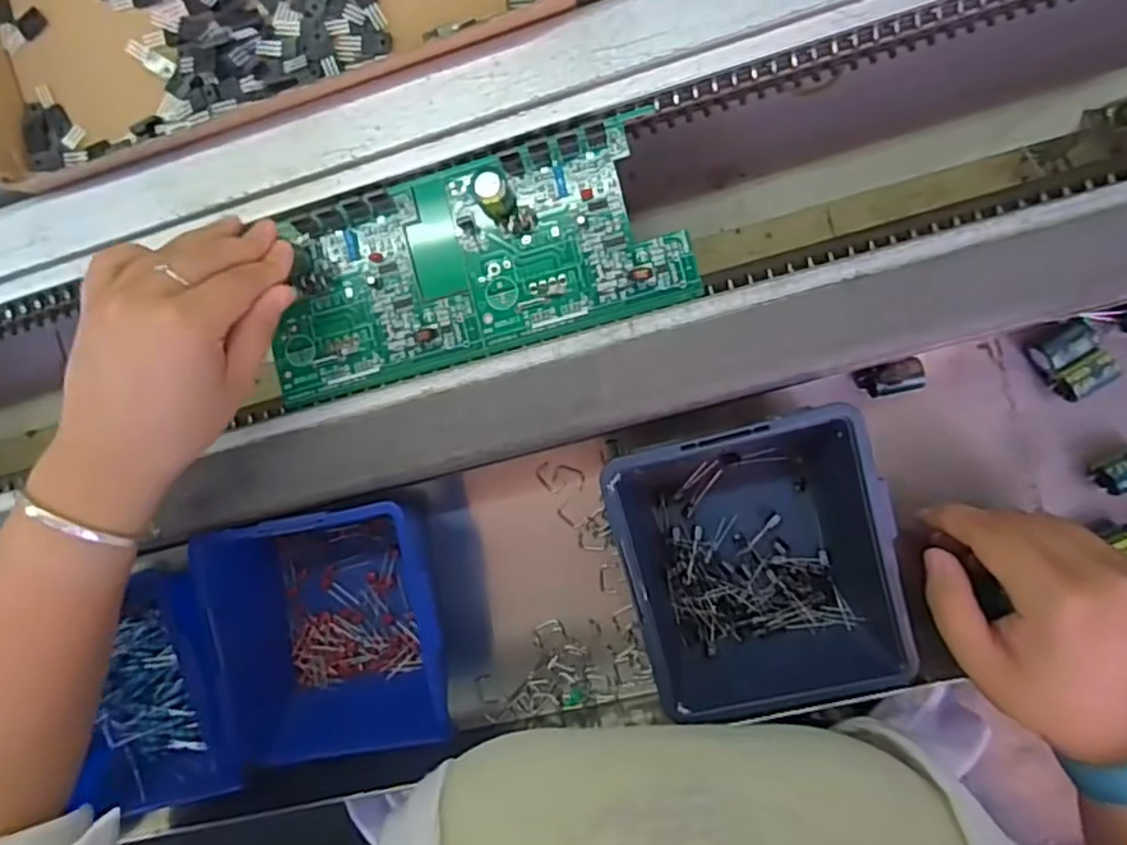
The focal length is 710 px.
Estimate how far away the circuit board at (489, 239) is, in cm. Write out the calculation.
Edge pixels: (272, 352), (686, 233)
Real size ≈ 21.1 cm
Size in pixels = √((686 - 272)² + (352 - 233)²) = 431 px
Depth = focal length · real size / size in pixels = 710 · 21.1 / 431 = 34.8 cm
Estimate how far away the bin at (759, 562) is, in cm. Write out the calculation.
Edge pixels: (732, 430), (799, 710)
Real size ≈ 14.4 cm
Size in pixels = √((799 - 732)² + (710 - 430)²) = 288 px
Depth = focal length · real size / size in pixels = 710 · 14.4 / 288 = 35.5 cm
